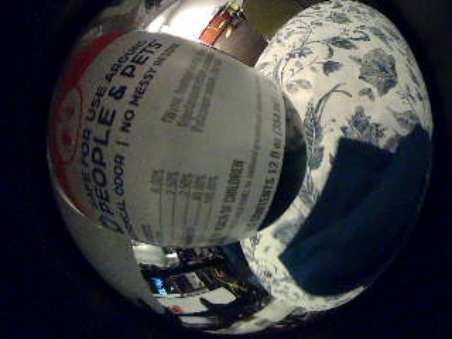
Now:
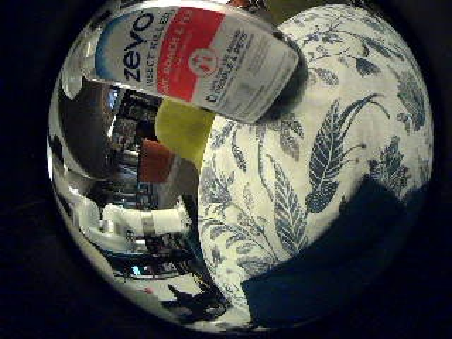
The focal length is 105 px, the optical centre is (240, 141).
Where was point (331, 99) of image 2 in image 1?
[308, 98]
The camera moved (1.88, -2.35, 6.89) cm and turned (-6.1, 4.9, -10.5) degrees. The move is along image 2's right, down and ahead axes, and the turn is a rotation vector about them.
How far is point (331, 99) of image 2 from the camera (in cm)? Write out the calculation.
In image 1: (308, 98)
Lens distortion: too large to triangulate
Estimated depth: about 8.2 cm
